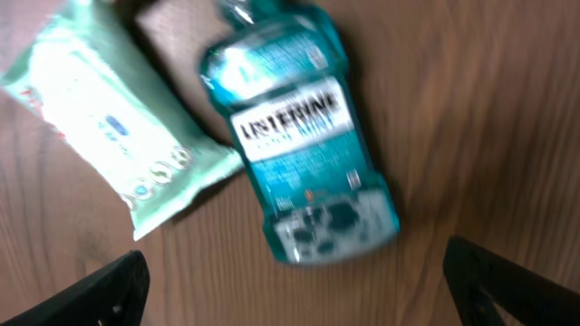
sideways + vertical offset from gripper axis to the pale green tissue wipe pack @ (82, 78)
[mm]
left: 109, then up: 47

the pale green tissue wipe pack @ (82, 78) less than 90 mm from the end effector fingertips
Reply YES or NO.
NO

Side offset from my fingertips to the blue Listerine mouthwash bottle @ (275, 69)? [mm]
left: 6

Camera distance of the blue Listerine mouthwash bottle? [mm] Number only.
142

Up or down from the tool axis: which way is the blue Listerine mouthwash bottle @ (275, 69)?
up

